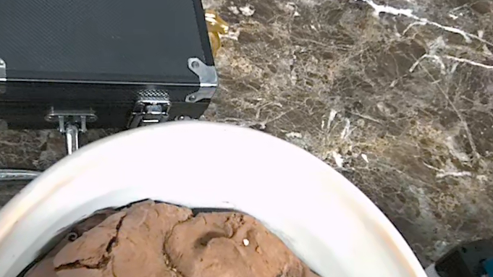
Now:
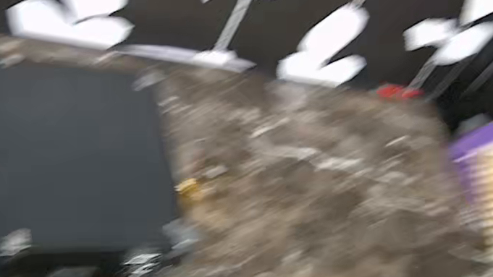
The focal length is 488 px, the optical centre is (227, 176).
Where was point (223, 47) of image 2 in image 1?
out of view
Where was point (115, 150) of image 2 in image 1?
out of view
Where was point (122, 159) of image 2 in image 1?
out of view
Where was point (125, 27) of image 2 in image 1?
out of view
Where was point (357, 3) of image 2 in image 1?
out of view
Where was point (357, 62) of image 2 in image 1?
out of view
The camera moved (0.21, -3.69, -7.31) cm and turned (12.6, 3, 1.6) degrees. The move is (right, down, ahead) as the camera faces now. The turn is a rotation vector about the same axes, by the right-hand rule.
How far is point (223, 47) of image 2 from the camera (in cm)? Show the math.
In image 1: out of view, so can't triangulate
Depth ≈ 70.1 cm
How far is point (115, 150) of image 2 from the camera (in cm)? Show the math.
In image 1: out of view, so can't triangulate
Depth ≈ 44.6 cm
